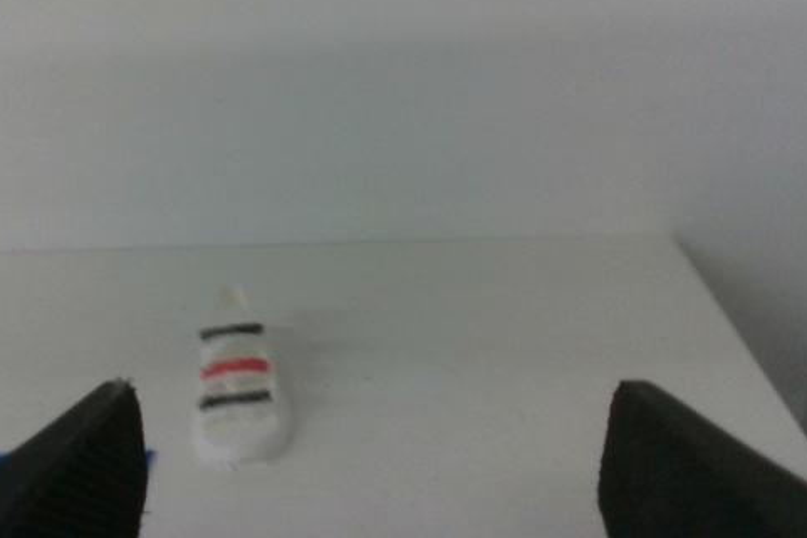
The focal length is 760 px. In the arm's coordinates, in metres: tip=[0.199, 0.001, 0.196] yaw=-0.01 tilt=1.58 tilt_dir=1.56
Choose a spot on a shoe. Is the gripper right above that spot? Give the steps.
Shoe: at (242, 399)
Going straight down, the gripper lands: below the image
Gap right in the image ≈ -0.068 m
Gap up in the image ≈ 0.292 m
Image right, in the arm's axes = (cos(yaw), sin(yaw)) = (cos(-0.01), sin(-0.01)) = (1.000, -0.010)
Image up, in the arm's axes = (-sin(yaw), cos(yaw)) = (0.010, 1.000)
Move = gap right × image right + gap up × image up = -0.068 × (1.000, -0.010) + 0.292 × (0.010, 1.000) = (-0.065, 0.293) m
New position = tip + move = (0.199, 0.001) + (-0.065, 0.293) = (0.134, 0.294) m
Length of the move = √((-0.065)² + 0.293²) = 0.300 m
Lined up (within 0.02 m)? 0.300 ≥ 0.02, so no
